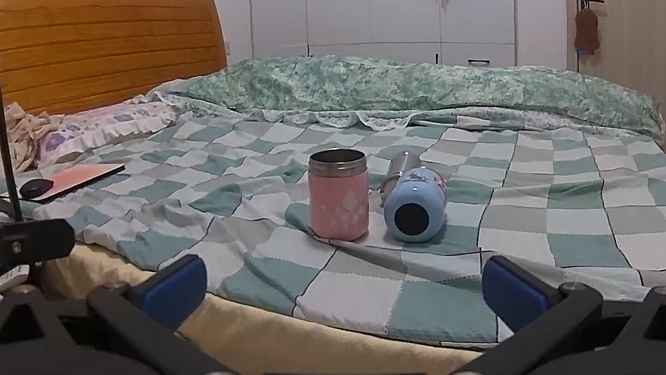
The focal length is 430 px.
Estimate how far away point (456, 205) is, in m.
0.662
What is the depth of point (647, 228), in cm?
49.6
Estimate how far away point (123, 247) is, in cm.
52.1
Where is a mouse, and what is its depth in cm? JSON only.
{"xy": [32, 188], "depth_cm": 69.9}
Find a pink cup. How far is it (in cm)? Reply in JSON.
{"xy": [339, 180], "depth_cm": 53.6}
